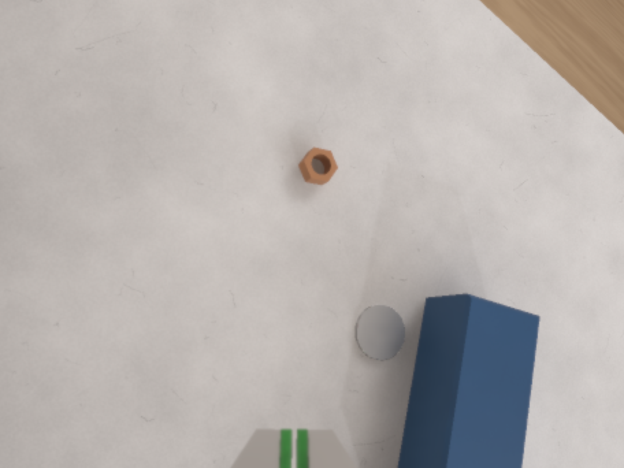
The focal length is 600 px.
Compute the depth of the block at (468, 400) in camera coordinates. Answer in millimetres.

219 mm

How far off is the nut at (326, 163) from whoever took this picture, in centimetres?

24.3 cm

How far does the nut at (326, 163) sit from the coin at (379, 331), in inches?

2.8 in

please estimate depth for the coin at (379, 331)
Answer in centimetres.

24.2 cm

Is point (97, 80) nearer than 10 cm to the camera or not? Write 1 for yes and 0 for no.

0

